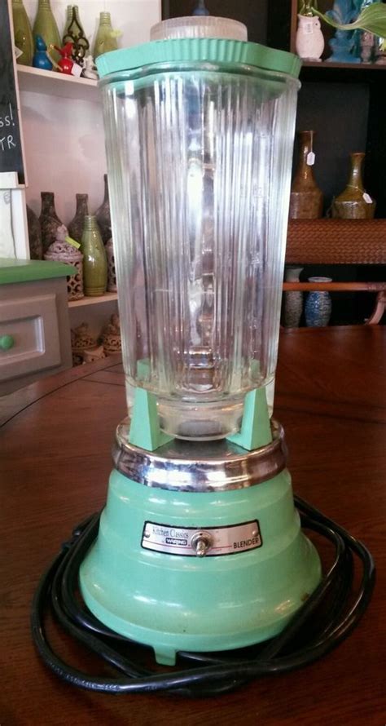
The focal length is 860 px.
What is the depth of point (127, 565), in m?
0.56
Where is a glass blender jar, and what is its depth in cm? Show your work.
Position in the image: (199, 215)
Edge pixels: (199, 19), (199, 437)
Size in pixels = 437 - 19 = 418 px
Actual size: about 28.4 cm
Depth = focal length * actual size / size in pixels = 860 * 28.4 / 418 = 58.4 cm
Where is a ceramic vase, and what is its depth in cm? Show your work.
Position in the image: (305, 183)
Edge pixels: (305, 219), (306, 131)
Size in pixels = sqrt((306 - 305)^2 + (219 - 131)^2) = 88 px
Actual size: about 23.7 cm
Depth = focal length * actual size / size in pixels = 860 * 23.7 / 88 = 231.6 cm
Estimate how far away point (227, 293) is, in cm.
60.6
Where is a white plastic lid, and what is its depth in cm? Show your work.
Position in the image: (199, 28)
Edge pixels: (151, 28), (246, 28)
Size in pixels = 246 - 151 = 95 px
Actual size: about 6.0 cm
Depth = focal length * actual size / size in pixels = 860 * 6.0 / 95 = 54.3 cm
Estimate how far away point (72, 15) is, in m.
1.96
